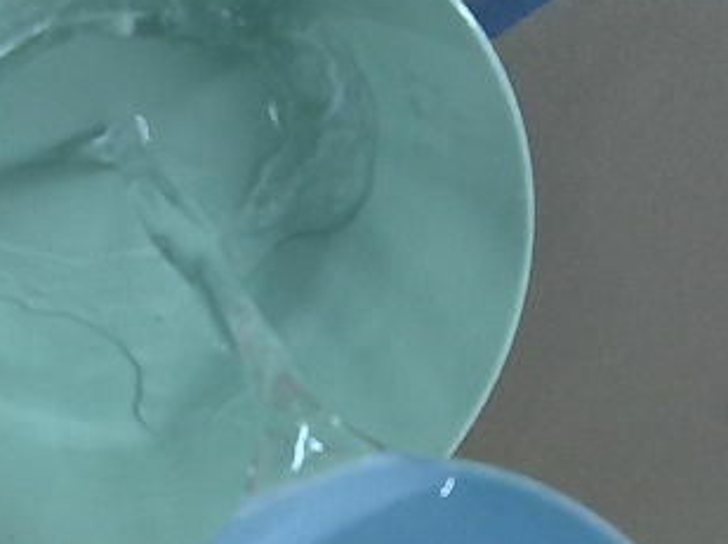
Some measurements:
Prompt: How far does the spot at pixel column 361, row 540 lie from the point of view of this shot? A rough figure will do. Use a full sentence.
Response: From where the picture was taken, the spot at pixel column 361, row 540 is about 0.15 metres away.

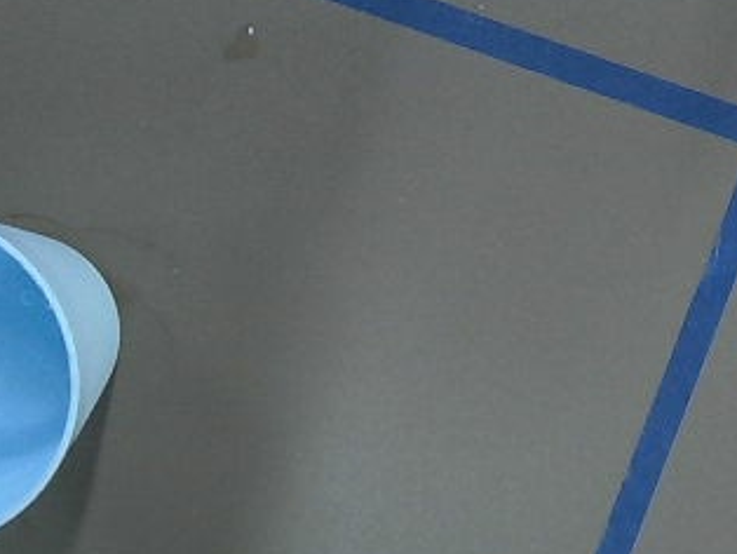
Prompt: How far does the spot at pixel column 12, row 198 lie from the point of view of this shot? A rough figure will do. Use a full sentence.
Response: From where the picture was taken, the spot at pixel column 12, row 198 is about 0.32 metres away.

